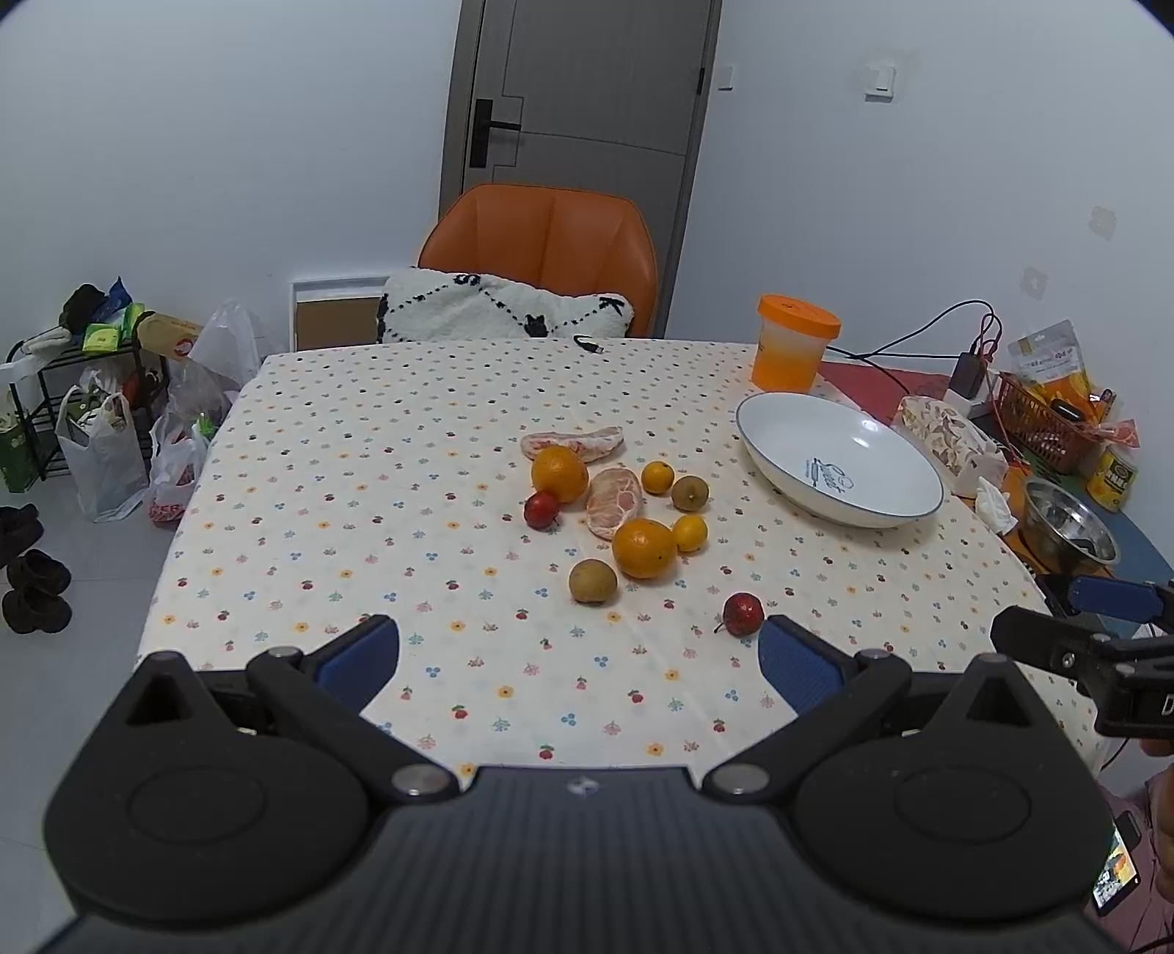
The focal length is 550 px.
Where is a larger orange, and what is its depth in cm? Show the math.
Location: (642, 544)
Endpoints: (612, 548), (676, 548)
Size in pixels = 676 − 612 = 64 px
Real size ≈ 3.9 cm
Distance from the camera = focal length × real size ÷ size in pixels = 550 × 3.9 ÷ 64 = 33.5 cm
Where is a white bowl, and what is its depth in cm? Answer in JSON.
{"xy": [841, 465], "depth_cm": 48.3}
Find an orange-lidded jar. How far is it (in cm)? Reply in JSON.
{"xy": [797, 332], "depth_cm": 56.5}
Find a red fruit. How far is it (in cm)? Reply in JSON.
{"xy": [540, 511], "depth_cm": 35.5}
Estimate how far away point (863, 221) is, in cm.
107.2
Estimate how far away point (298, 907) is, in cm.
3.5
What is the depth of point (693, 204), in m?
1.752
